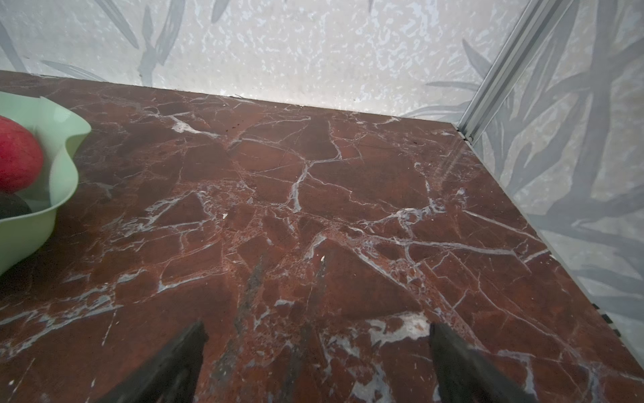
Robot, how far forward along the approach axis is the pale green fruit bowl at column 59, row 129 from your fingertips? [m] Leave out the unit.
0.131
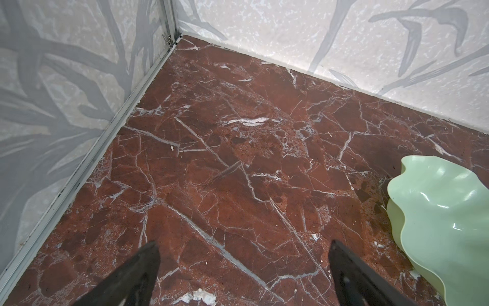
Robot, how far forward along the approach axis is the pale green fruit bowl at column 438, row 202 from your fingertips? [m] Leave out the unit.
0.185
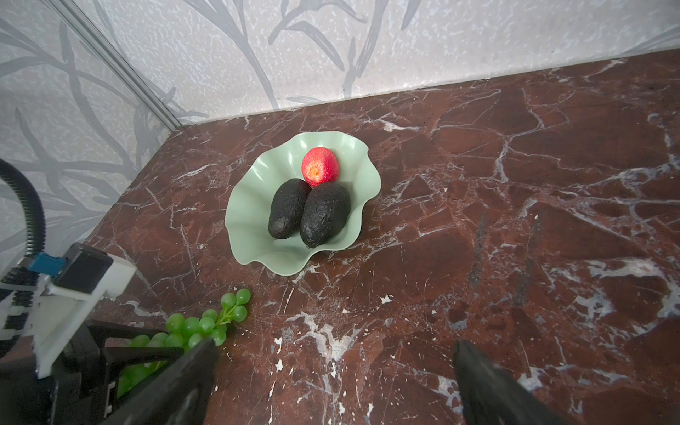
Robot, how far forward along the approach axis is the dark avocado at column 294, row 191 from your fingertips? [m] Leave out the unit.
0.260
